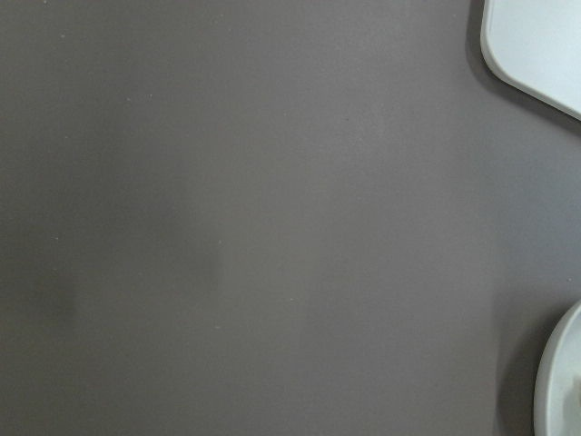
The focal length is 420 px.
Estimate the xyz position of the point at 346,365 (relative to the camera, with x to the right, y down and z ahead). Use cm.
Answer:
(3.4, 8.9, 25.9)

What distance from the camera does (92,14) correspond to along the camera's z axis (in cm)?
23.4

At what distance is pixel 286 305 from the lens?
9.86 inches

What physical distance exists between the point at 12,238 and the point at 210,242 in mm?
96

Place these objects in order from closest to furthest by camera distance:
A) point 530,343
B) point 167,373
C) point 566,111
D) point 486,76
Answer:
point 167,373
point 530,343
point 486,76
point 566,111

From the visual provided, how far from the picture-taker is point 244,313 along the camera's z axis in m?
0.241

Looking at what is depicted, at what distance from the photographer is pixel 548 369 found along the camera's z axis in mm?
286

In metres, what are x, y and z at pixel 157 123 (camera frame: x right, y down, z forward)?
(-0.075, -0.055, 0.238)

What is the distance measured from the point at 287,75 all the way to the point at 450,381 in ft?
0.755

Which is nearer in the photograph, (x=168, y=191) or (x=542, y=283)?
(x=168, y=191)

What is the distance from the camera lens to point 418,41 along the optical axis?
1.035ft

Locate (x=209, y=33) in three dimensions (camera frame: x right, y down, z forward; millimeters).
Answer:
(-50, -114, 257)

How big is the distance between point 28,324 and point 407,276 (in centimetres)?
22.0

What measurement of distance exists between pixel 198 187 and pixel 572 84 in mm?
339

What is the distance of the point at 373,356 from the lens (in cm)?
26.7

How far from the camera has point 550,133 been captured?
0.354 metres

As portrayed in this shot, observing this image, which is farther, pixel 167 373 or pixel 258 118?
pixel 258 118

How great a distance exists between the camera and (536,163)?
0.343 metres

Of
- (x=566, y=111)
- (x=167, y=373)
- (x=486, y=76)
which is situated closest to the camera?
(x=167, y=373)

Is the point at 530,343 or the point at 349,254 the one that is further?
the point at 530,343

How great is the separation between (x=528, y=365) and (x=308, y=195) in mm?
210

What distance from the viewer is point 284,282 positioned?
25.2 cm

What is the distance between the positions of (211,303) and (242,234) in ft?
0.141
